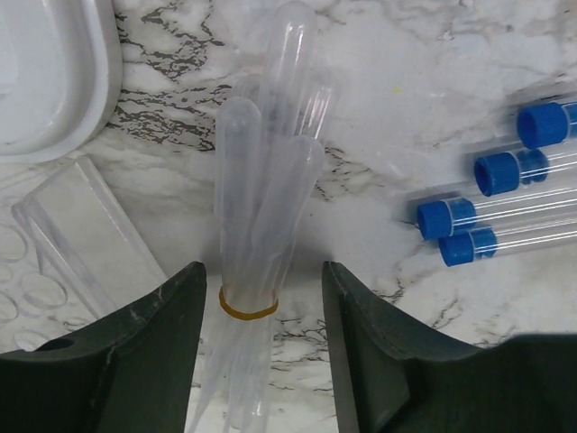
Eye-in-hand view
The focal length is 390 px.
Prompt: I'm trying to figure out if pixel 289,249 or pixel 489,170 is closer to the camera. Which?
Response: Pixel 489,170 is closer.

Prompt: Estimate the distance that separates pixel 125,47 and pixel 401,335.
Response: Looks like 10.8 cm.

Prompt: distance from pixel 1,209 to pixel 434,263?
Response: Estimated: 16.3 cm.

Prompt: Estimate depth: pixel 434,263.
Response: Close to 15.1 cm.

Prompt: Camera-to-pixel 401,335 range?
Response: It's about 7.9 cm away.

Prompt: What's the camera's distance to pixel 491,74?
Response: 11.7 cm.

